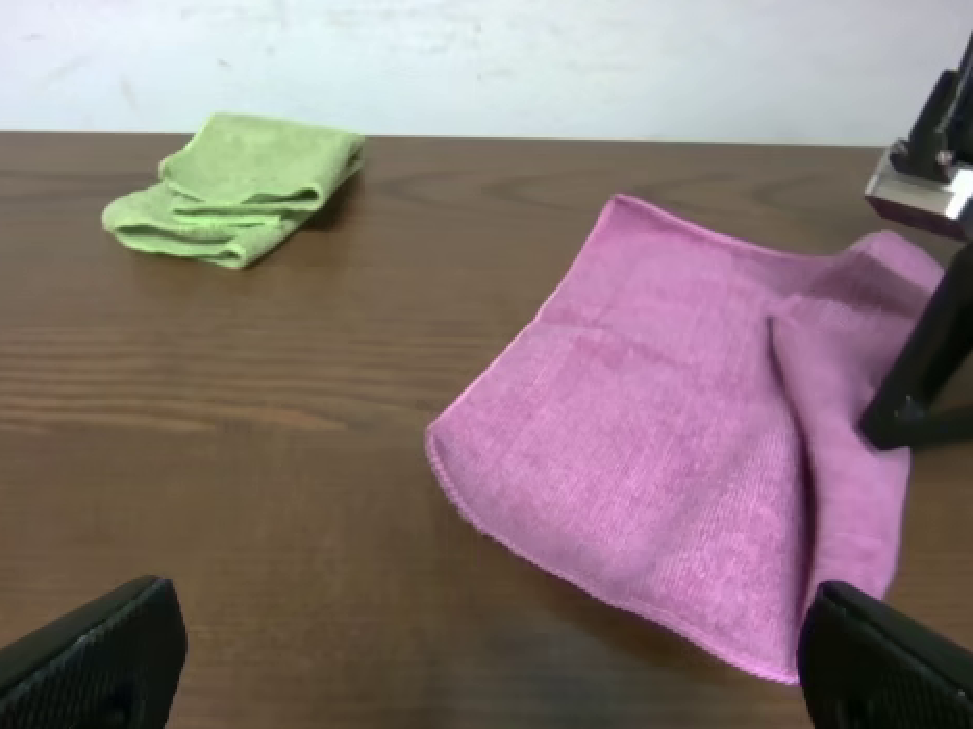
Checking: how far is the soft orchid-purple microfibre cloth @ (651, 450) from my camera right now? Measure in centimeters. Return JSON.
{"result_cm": 32.1}
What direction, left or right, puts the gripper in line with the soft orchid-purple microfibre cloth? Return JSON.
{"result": "right"}
